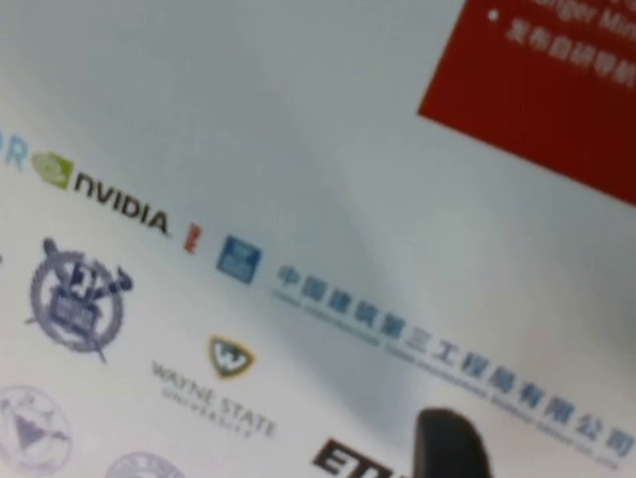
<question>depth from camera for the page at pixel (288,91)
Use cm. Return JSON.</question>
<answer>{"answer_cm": 12.9}</answer>
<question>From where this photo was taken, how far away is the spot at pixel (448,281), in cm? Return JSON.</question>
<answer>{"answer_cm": 12.8}</answer>
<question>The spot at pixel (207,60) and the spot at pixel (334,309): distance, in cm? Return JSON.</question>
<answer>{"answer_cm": 4.2}</answer>
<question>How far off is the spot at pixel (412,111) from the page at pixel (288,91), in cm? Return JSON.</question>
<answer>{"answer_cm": 1.8}</answer>
